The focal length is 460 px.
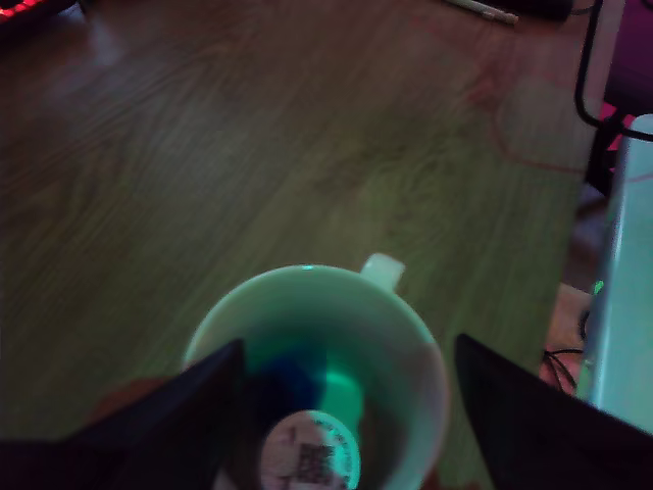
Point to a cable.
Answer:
[582, 82]

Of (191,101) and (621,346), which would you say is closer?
(621,346)

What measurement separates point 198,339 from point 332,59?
0.289 metres

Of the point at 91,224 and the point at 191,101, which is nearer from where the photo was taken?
the point at 91,224

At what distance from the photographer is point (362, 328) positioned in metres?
0.175

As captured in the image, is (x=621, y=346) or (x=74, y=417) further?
(x=621, y=346)

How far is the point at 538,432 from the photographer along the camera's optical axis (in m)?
0.082

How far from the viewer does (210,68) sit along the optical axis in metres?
0.345

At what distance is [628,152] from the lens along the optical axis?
1.099 feet

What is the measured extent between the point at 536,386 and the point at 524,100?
319 millimetres

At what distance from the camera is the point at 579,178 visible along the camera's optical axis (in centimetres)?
31.5

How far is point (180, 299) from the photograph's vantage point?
23.6cm

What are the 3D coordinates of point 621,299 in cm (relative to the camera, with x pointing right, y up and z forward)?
(16.6, -2.9, 26.4)

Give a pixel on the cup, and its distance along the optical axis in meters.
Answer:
(403, 326), 0.160 meters

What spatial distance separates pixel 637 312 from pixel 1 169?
0.375 m

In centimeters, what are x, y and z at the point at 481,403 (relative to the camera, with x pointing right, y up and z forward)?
(3.5, -3.6, 10.7)

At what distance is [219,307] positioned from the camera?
147 millimetres

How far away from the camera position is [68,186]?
0.271 metres

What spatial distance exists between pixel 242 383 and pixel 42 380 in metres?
0.137
